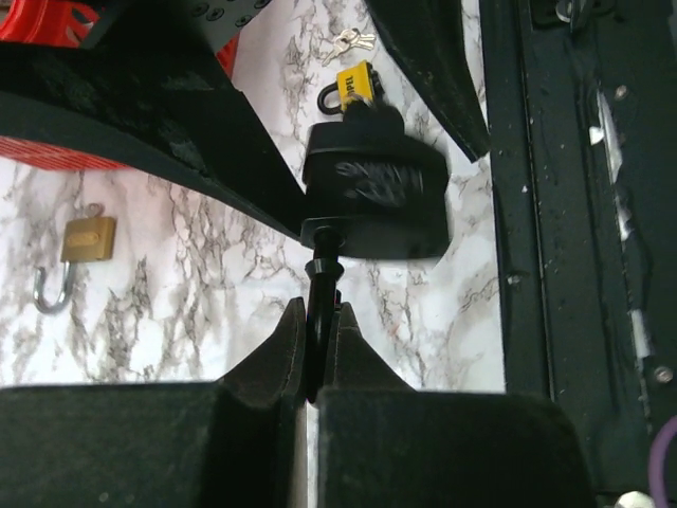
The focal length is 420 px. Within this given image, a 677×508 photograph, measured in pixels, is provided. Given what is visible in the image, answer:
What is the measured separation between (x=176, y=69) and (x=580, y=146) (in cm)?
35.5

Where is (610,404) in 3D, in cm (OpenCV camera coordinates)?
(20.7, 11.2, 31.5)

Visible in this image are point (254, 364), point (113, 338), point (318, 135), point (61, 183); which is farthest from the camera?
point (61, 183)

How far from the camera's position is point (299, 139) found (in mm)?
447

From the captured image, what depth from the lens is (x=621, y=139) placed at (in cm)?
35.4

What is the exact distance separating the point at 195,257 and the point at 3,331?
0.278m

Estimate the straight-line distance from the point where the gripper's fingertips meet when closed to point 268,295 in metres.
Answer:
0.276

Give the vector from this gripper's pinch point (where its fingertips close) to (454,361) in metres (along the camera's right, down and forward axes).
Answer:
(0.103, 0.069, 0.205)

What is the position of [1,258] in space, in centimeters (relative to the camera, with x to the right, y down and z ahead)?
(-44.4, 0.0, 53.5)

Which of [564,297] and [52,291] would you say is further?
[52,291]

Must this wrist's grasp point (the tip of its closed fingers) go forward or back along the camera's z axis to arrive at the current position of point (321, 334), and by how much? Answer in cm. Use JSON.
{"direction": "back", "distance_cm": 3.5}

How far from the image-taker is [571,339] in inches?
13.17

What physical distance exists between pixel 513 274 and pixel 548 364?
79mm

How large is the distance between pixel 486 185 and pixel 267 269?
0.227 metres

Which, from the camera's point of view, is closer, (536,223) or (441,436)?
(441,436)

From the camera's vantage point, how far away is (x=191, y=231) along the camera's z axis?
1.507 feet

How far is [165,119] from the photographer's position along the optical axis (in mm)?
120

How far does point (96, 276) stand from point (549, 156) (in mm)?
502

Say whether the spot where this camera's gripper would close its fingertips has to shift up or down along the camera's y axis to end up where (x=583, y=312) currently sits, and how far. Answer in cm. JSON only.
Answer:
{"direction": "down", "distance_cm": 2.5}

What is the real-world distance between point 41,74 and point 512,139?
0.377 m

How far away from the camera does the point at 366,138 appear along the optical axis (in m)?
0.151

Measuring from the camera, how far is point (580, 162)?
36.3 cm

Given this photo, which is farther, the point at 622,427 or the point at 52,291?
the point at 52,291

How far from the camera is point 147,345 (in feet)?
1.452

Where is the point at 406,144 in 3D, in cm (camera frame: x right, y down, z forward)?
(2.4, -4.2, 15.0)

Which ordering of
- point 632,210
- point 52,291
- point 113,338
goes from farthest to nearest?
point 52,291, point 113,338, point 632,210

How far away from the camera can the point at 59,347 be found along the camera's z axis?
1.560ft
